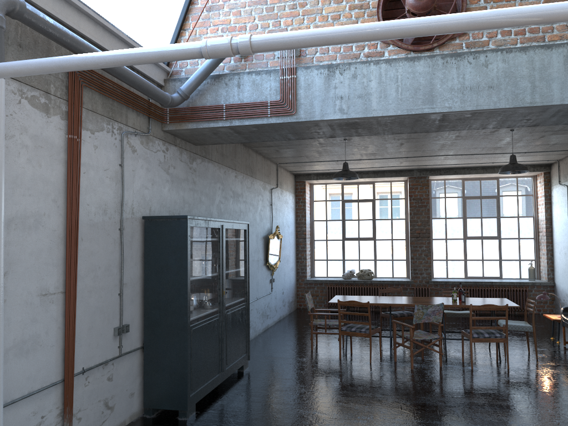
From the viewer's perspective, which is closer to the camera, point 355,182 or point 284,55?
point 284,55

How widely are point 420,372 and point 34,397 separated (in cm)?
533

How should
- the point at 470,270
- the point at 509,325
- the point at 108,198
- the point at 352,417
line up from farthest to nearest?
the point at 470,270 > the point at 509,325 > the point at 352,417 > the point at 108,198

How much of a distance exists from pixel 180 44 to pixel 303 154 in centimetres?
827

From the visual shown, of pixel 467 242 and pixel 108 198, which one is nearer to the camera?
pixel 108 198

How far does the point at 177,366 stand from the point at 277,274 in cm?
664

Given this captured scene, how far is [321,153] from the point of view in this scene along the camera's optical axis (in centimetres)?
1088

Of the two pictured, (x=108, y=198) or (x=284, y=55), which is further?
(x=284, y=55)

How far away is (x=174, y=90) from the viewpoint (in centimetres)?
631

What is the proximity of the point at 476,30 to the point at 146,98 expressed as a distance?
4.39 m

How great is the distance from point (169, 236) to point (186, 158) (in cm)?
173

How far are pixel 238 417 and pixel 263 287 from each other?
530cm

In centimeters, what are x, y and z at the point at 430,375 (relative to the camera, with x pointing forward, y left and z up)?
(717, -214, -237)

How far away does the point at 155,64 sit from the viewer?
6.13 m

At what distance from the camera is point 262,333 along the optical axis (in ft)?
34.6

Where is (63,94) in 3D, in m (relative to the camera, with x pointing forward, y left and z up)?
(4.48, 2.01, 1.08)

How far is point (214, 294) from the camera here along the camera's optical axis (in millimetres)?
6475

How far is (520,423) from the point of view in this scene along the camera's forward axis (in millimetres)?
5307

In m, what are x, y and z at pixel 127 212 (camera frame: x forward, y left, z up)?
(5.49, 1.74, 0.01)

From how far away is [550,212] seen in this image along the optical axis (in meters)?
12.8

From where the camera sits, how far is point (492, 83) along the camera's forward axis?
17.8ft

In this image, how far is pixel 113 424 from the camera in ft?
16.8

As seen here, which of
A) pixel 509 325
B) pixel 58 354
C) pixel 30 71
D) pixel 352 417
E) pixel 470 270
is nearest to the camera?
pixel 30 71
